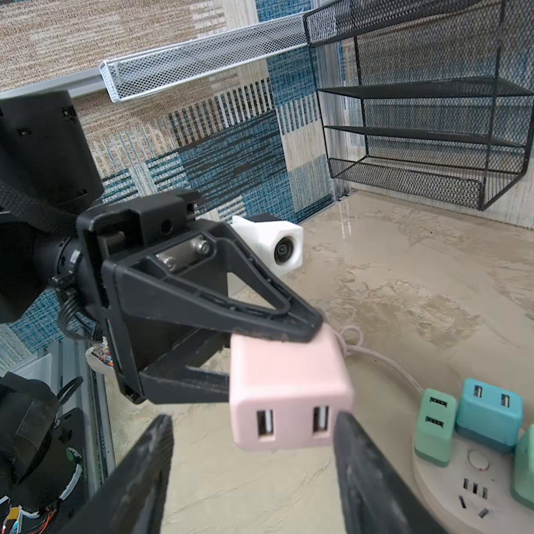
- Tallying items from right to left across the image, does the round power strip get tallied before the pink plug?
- yes
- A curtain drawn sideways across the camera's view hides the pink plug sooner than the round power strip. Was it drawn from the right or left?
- left
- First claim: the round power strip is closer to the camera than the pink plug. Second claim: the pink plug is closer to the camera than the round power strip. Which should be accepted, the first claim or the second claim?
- the second claim
